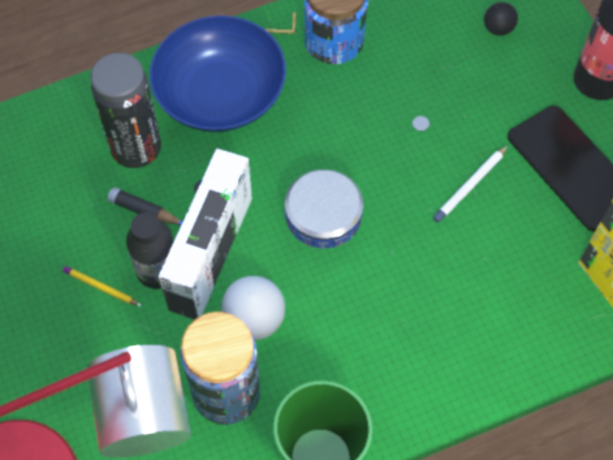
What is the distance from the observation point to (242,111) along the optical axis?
49.85 inches

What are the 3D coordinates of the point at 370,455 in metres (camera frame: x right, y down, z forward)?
(0.064, 0.227, 1.089)

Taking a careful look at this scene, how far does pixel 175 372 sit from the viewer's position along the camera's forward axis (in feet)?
3.033

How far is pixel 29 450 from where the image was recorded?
107.3 centimetres

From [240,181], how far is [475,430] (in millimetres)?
351

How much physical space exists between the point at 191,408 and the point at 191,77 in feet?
1.345

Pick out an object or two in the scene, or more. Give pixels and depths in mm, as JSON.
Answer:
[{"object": "jar", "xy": [221, 368], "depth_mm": 977}, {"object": "pen", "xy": [99, 286], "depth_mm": 1162}, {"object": "cup", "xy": [323, 433], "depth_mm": 1095}, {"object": "marker", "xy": [141, 205], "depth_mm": 1195}]

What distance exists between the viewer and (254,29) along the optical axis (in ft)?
4.200

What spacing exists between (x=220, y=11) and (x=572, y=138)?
131.4 cm

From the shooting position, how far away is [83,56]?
2.348m

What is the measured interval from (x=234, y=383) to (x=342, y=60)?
468mm

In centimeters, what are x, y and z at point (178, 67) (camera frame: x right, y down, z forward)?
(-15.3, -19.5, 128.5)

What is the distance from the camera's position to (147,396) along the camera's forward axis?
0.891 metres

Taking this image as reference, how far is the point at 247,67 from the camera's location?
1.293 meters

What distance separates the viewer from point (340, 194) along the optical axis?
3.879 feet
